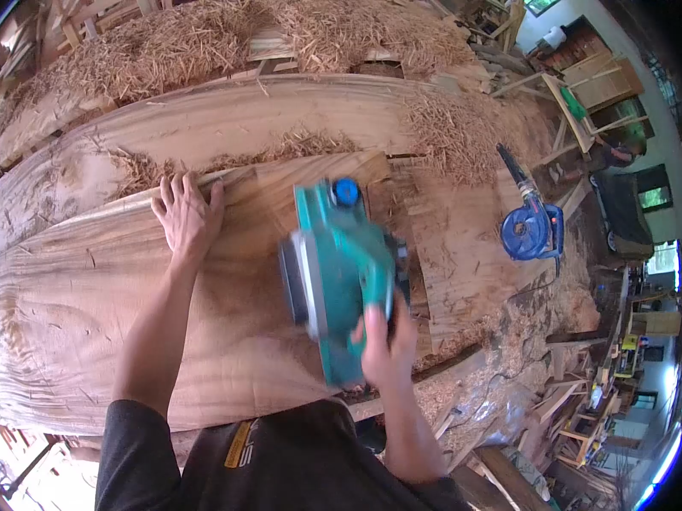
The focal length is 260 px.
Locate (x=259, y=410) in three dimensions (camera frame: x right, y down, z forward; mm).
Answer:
(-134, 263, 372)

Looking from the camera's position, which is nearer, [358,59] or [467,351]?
[358,59]

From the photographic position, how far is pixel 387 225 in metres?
0.472

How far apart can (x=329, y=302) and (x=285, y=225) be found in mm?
153

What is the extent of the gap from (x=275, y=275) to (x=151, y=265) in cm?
21.3

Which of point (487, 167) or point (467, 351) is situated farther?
point (467, 351)

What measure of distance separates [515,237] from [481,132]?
374 mm

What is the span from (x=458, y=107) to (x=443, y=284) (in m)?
0.579

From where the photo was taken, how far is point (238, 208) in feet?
1.315

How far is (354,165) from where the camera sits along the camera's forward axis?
481 mm

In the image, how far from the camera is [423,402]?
1464 millimetres

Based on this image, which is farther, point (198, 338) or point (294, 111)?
point (294, 111)

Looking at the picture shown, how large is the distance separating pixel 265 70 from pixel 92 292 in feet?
3.008

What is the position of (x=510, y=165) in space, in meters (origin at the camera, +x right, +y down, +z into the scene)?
(0.511, -0.267, 0.630)

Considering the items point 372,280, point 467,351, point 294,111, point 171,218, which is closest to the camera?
point 372,280

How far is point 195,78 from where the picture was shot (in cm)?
47.2

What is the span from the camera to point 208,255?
1.236ft

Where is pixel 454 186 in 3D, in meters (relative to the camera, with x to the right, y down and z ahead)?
(0.292, -0.176, 0.612)

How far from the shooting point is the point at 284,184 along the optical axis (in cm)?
43.9

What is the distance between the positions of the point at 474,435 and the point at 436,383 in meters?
0.957

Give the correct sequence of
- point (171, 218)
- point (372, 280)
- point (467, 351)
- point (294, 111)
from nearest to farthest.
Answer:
point (372, 280) → point (171, 218) → point (294, 111) → point (467, 351)

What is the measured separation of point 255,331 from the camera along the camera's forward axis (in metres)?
0.390

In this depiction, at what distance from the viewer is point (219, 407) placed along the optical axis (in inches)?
13.74
